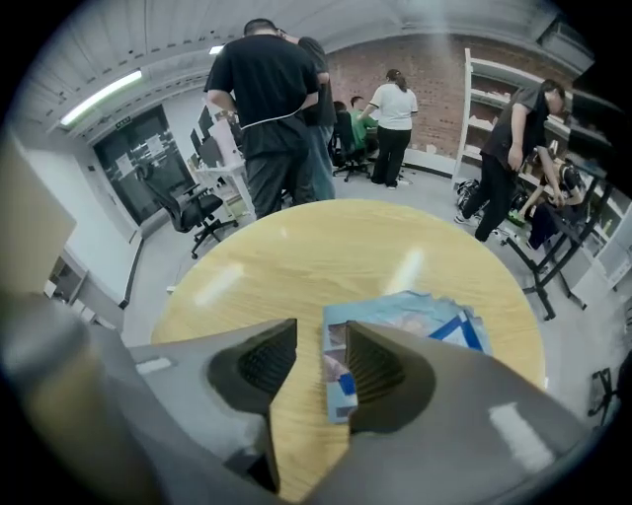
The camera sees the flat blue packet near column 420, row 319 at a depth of 4.9 inches.
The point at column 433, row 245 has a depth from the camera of 8.0 inches.
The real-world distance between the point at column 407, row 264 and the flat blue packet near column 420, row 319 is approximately 3.2 inches.
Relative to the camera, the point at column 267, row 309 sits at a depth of 6.9 inches.
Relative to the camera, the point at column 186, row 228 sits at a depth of 47.6 inches.
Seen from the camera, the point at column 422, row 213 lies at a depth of 10.2 inches.
